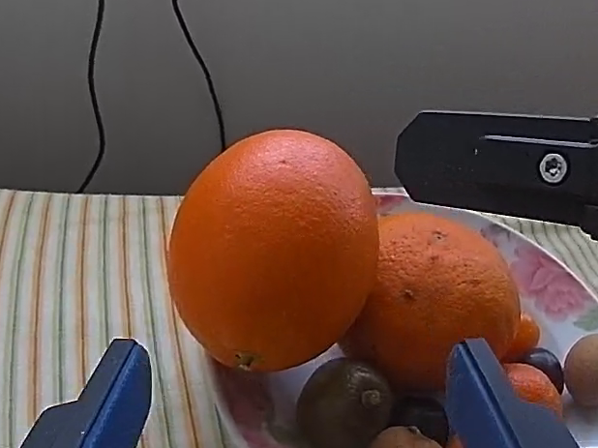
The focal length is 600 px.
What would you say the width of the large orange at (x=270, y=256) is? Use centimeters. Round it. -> 6 cm
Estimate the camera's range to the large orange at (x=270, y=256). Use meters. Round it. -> 0.16 m
